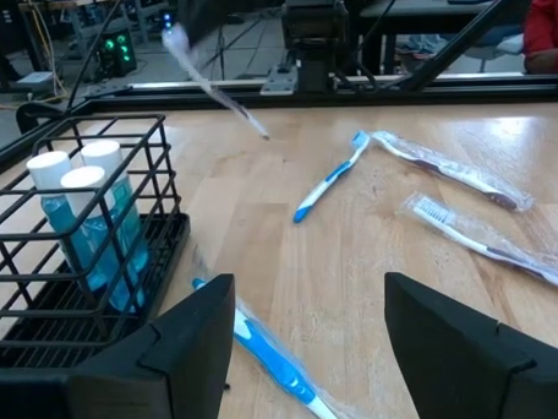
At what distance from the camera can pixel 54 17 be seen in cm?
388.1

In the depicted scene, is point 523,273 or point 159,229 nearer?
point 523,273

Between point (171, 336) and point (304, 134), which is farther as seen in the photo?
point (304, 134)

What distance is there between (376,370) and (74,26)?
15.399 ft

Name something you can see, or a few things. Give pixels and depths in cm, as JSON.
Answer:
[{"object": "blue-handled toothbrush", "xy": [273, 358], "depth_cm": 21.2}]

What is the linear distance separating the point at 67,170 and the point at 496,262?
0.287 metres

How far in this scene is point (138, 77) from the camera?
3.889m

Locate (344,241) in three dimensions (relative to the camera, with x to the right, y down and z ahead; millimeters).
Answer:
(51, 26, 313)

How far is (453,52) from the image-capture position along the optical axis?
1.825ft

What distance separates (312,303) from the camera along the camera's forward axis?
0.258m

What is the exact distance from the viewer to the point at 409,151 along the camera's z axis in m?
0.444

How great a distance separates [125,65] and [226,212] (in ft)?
14.509

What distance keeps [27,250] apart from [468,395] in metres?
0.355

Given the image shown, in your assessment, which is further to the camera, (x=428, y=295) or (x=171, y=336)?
(x=428, y=295)

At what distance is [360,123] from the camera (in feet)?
1.760

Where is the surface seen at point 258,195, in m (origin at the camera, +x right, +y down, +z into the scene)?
(-0.020, -0.014, 0.385)

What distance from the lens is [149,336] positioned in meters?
0.068

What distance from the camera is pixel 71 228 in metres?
0.162
